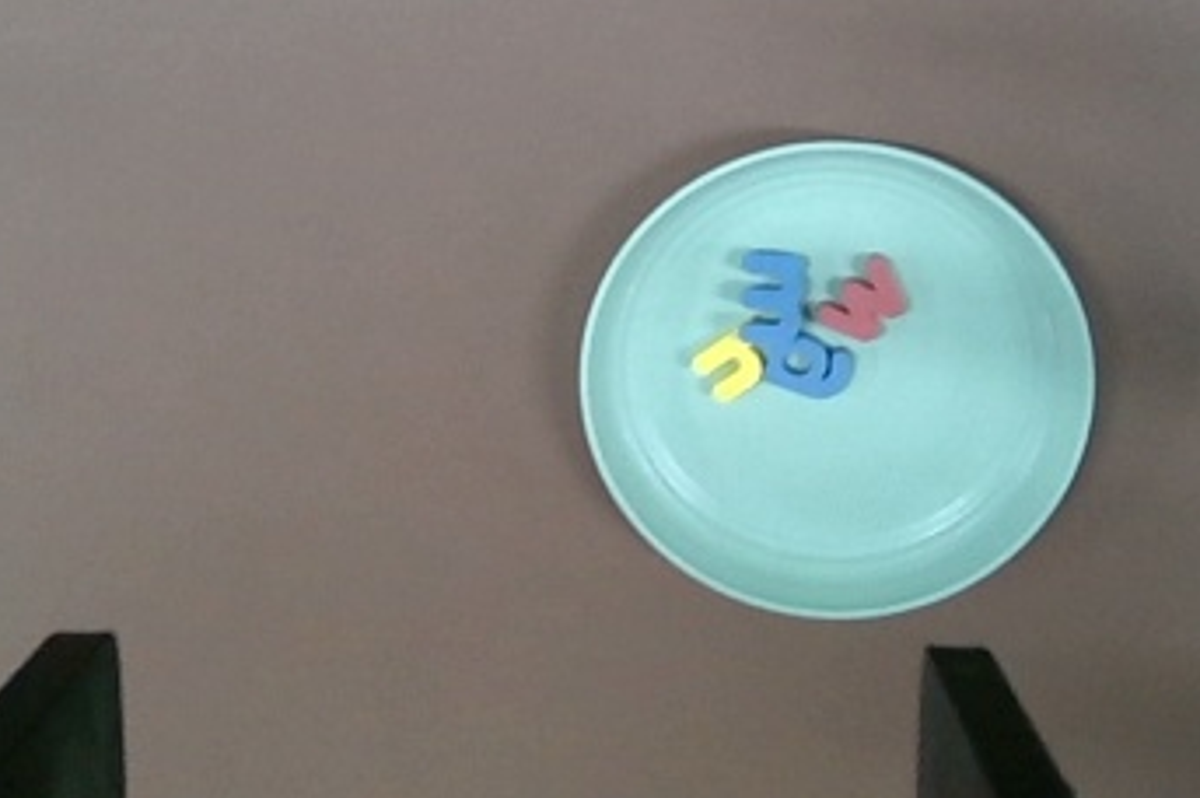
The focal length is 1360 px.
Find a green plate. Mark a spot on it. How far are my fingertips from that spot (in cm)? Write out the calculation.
Where the fingertips would meet: at (523, 713), depth ≈ 16.4 cm
Green plate: at (872, 498), depth ≈ 56.0 cm
Forward = object depth - fingertip depth = 56.0 - 16.4 = 39.6 cm
Right of the fingertips ≈ 11.9 cm
Down from the fingertips ≈ 6.1 cm
Straight-line distance = √(forward² + right² + down²) = √(39.6² + 11.9² + 6.1²) = 41.8 cm
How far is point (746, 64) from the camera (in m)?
0.530
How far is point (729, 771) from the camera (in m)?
0.606
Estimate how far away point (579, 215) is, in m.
0.552
